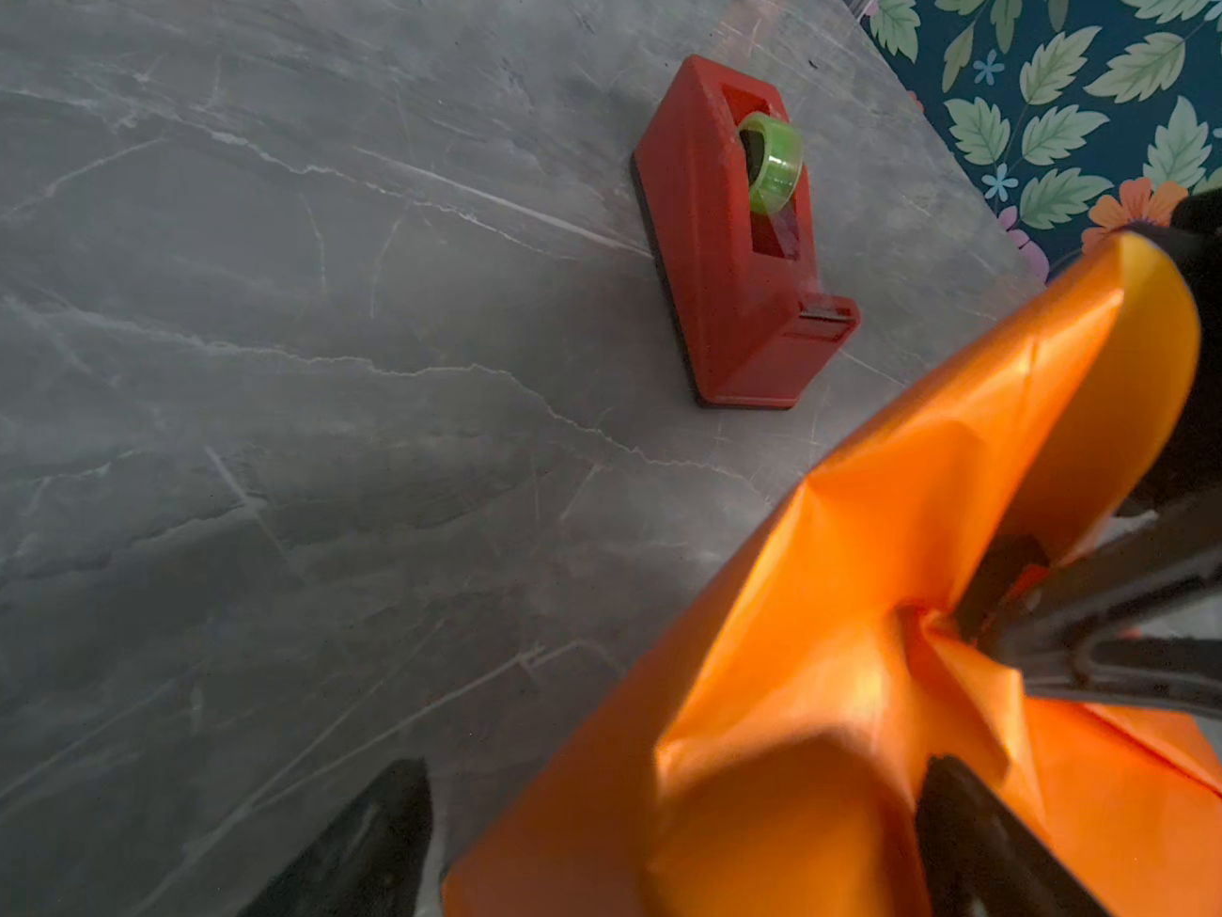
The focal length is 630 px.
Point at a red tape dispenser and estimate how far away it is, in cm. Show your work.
Position in the image: (721, 172)
Endpoints: (658, 256), (810, 211)
Size in the image = sqrt((810 - 658)**2 + (256 - 211)**2) = 159 px
Actual size ~ 7.8 cm
Depth = focal length * actual size / size in the image = 630 * 7.8 / 159 = 30.9 cm
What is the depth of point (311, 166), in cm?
25.4
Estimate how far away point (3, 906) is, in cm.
13.5
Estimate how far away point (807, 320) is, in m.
0.27
